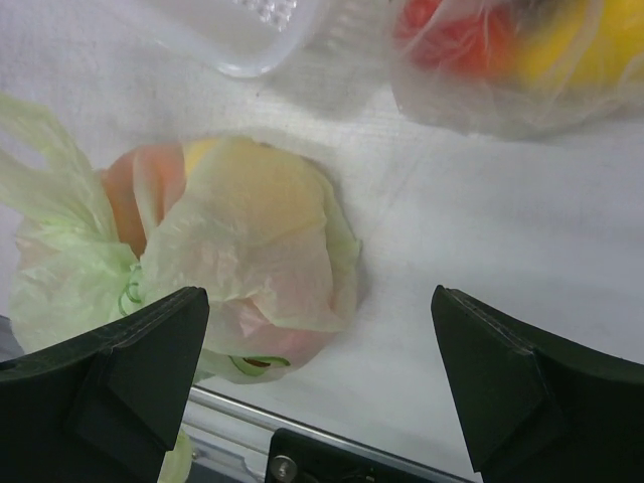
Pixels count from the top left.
<question>Looking at this photo, what's the depth of the point at (178,127) (cm)? Roughly is fine.</question>
<answer>roughly 36 centimeters</answer>
<question>The point at (210,125) and the fake fruits seen at (152,192): which is further from the camera?</question>
<answer>the point at (210,125)</answer>
<question>Could you figure out which of the point at (258,226) and the point at (354,284) is farther away?</question>
<answer>the point at (354,284)</answer>
<question>Depth of the point at (622,134) from the viewer (cm)? Roughly is fine.</question>
<answer>roughly 26 centimeters</answer>
<question>What is the distance between the point at (600,95) and the fake fruits seen at (152,192), measured point to point (cm)? Roughly is fine.</question>
<answer>roughly 31 centimeters</answer>
<question>does the camera sit more than 32 centimeters from the point at (600,95)</question>
<answer>no</answer>
<question>Can you tell how far the point at (215,250) is from the camera (cm)? Roughly is fine.</question>
<answer>roughly 24 centimeters</answer>
